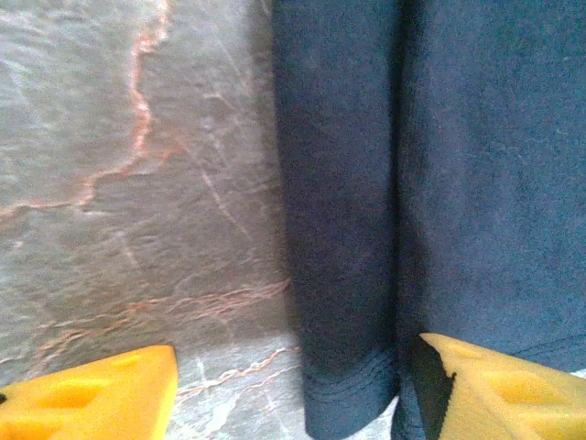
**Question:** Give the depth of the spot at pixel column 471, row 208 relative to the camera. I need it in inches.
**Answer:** 3.6

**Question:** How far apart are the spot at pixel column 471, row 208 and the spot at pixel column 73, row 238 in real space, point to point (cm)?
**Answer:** 9.4

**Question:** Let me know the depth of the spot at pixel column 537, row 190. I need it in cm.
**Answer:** 9.7

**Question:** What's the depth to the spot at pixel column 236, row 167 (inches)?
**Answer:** 3.2

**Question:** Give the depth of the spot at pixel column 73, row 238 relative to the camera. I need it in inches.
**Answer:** 3.0

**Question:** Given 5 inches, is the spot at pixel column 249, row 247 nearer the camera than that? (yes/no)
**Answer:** Yes.

